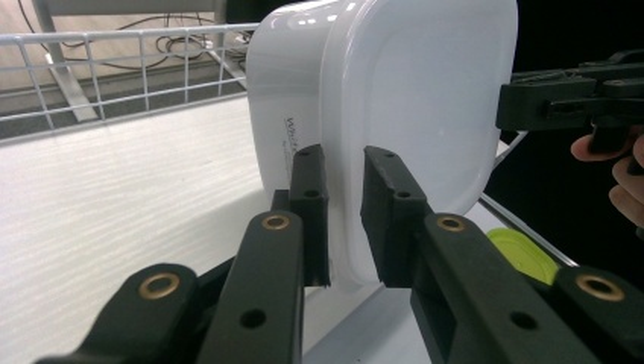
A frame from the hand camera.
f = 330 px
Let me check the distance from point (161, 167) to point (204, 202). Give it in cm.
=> 8.1 cm.
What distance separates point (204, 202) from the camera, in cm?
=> 41.1 cm.
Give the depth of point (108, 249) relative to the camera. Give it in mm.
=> 337 mm.
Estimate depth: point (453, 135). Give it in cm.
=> 18.3 cm.
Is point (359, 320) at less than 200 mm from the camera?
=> Nope.
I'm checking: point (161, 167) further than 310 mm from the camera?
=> Yep.
